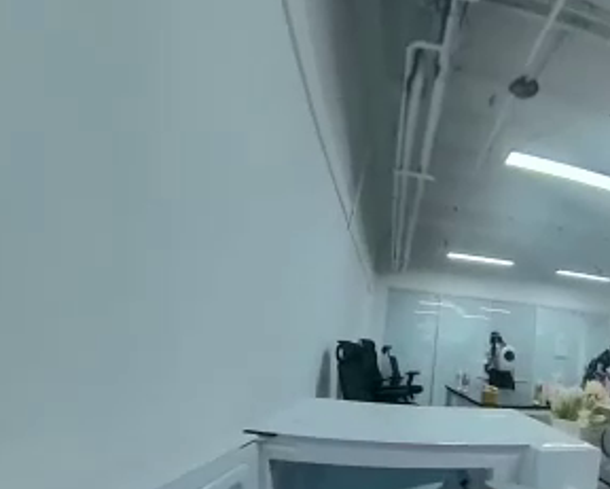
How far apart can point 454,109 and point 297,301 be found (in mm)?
2654

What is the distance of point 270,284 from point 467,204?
4.23 meters

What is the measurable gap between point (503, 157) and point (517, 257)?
227.2 centimetres

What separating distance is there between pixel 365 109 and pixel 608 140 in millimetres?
2530

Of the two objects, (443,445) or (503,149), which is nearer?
(443,445)

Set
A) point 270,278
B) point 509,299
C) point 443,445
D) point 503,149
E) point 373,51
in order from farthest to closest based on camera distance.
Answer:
point 509,299 > point 503,149 > point 373,51 > point 270,278 > point 443,445

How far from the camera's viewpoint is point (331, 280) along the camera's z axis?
2.38 m

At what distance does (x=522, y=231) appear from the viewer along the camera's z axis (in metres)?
4.72

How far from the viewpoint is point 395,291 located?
5.16 m

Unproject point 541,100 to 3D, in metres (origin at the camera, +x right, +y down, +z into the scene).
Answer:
(2.012, -1.523, 2.462)

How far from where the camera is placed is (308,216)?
172.6 cm

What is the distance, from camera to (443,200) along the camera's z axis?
470.8cm

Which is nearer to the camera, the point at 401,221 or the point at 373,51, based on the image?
the point at 373,51

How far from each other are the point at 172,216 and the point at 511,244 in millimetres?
5513

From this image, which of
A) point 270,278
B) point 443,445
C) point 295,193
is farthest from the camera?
point 295,193

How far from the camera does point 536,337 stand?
13.173ft

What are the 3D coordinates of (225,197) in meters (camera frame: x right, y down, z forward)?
(-0.218, -0.128, 0.972)

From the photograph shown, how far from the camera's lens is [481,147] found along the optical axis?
338.7 cm

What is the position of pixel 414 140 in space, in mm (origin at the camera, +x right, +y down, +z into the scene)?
(791, -847, 2485)

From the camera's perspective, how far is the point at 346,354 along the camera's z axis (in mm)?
2255

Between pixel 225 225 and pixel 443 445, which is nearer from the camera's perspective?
pixel 443 445

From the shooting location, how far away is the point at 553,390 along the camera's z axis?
19.85 inches

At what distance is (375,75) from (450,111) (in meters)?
0.98
